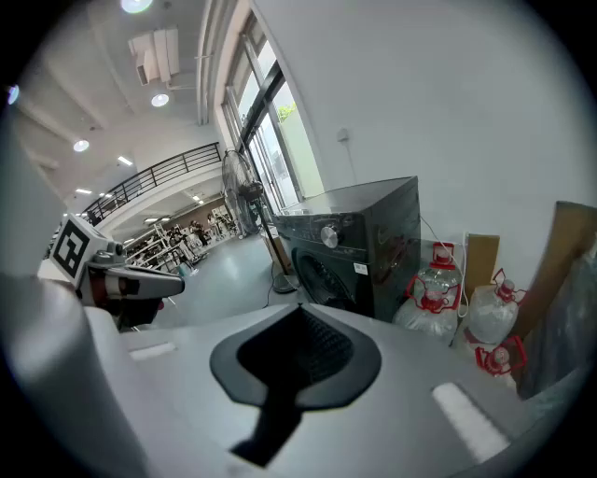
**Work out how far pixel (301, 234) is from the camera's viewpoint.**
52.4 cm.

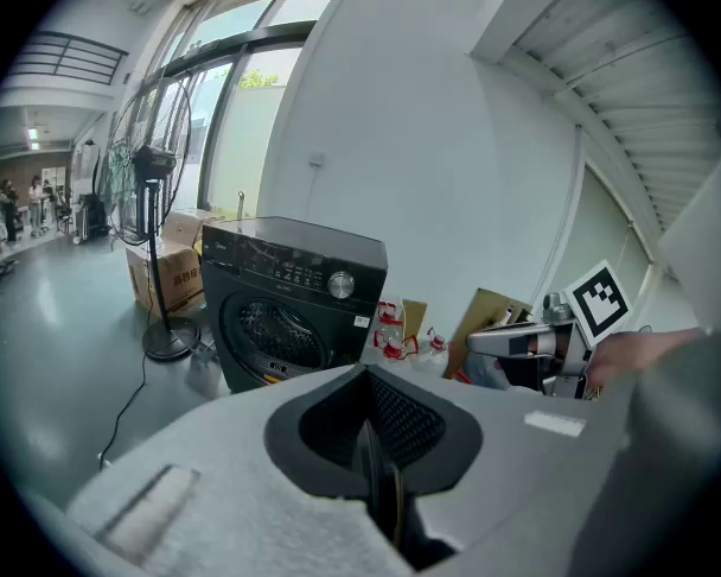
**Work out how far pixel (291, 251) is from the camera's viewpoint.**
41.9 cm.

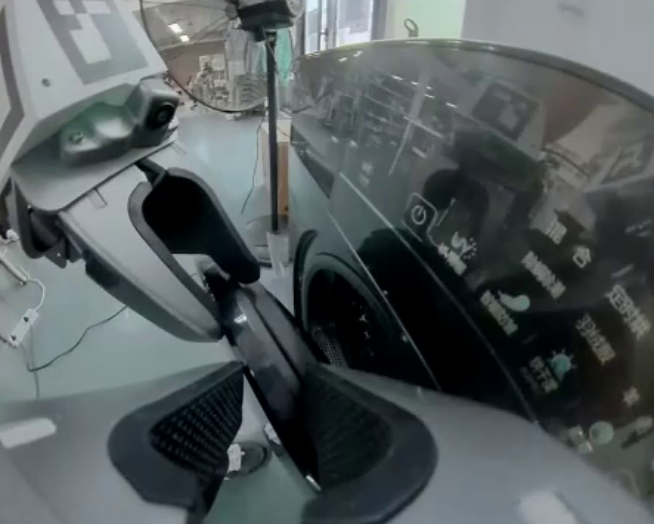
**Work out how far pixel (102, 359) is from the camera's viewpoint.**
61.9 cm.

